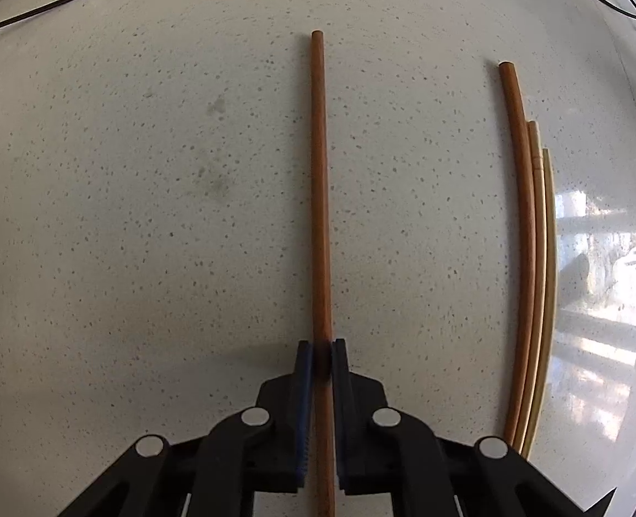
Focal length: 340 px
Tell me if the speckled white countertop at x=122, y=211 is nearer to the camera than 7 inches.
yes
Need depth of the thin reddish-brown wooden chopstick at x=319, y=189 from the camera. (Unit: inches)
In camera coordinates, the thin reddish-brown wooden chopstick at x=319, y=189 has a depth of 5.1 inches.
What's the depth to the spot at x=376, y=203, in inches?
In this image, the depth of the spot at x=376, y=203 is roughly 5.3 inches.
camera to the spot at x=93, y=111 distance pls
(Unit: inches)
From the viewpoint of this photo, the spot at x=93, y=111 is 4.6 inches away.
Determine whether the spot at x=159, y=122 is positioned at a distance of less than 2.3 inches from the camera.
no
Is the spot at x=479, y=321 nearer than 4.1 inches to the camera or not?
no
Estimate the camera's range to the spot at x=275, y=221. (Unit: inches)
The spot at x=275, y=221 is at a depth of 5.1 inches.
